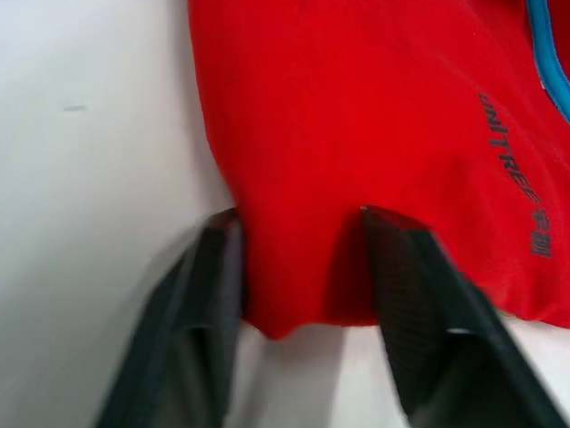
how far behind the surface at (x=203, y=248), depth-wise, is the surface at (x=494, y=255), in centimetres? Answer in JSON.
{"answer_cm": 3.8}

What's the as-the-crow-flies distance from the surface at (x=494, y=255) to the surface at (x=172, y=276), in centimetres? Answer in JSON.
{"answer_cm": 9.4}

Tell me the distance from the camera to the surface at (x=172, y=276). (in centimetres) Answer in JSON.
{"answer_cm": 6.6}

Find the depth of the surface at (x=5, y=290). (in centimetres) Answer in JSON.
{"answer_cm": 7.6}

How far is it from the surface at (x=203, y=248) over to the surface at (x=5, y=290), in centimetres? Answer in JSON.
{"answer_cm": 4.7}

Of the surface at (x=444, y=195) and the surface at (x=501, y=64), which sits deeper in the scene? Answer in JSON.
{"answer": "surface at (x=501, y=64)"}

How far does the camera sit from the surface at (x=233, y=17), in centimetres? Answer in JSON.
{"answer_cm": 10.7}

